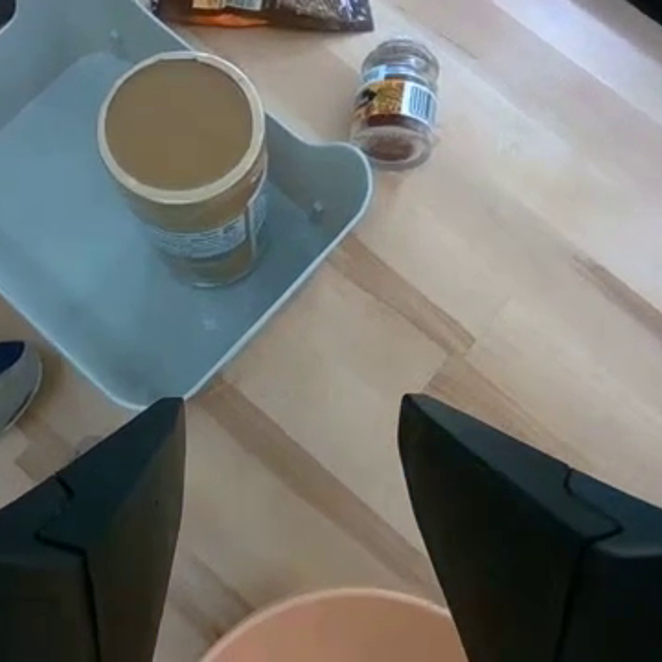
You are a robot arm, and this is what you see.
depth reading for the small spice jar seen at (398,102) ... 11 inches
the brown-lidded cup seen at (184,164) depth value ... 8 inches
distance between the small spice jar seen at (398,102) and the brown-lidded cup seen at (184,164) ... 5 inches
